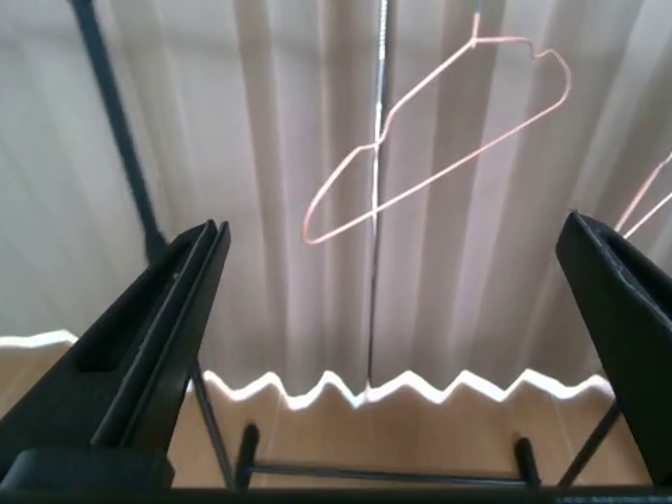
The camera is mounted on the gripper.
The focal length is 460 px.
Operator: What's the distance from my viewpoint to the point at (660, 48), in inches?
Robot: approx. 29.5 in
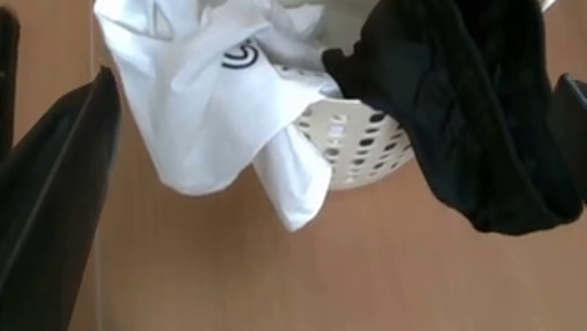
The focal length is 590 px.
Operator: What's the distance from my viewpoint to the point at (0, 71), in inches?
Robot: approx. 33.7 in
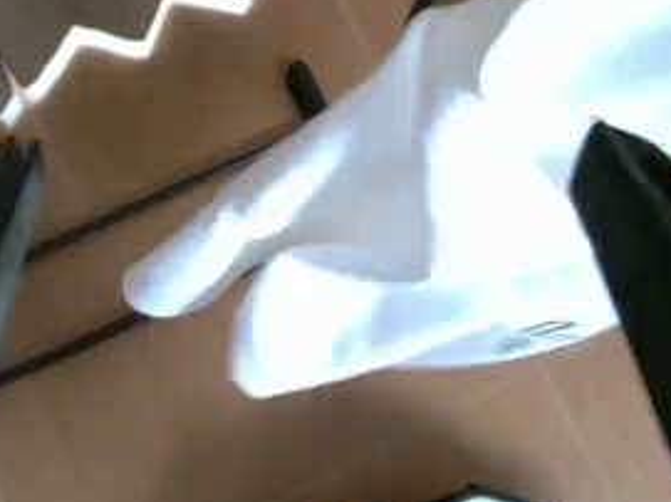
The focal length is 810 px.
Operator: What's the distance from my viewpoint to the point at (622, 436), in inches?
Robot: approx. 51.4 in
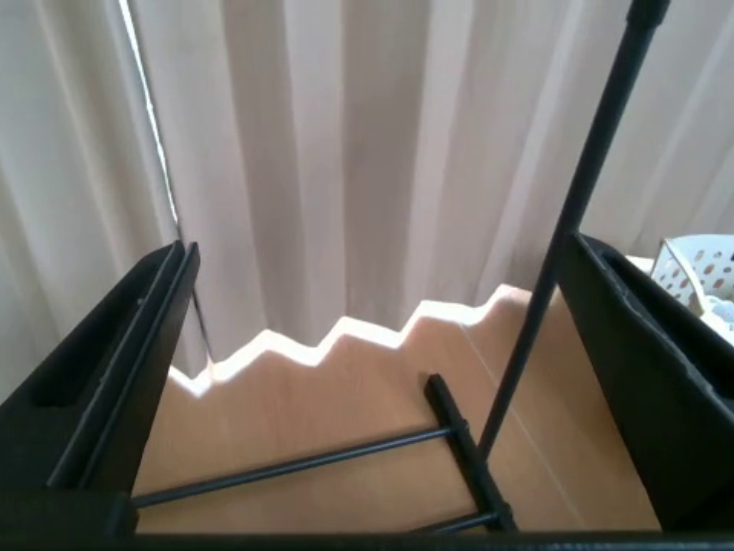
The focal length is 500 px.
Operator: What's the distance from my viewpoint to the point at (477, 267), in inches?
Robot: approx. 43.5 in
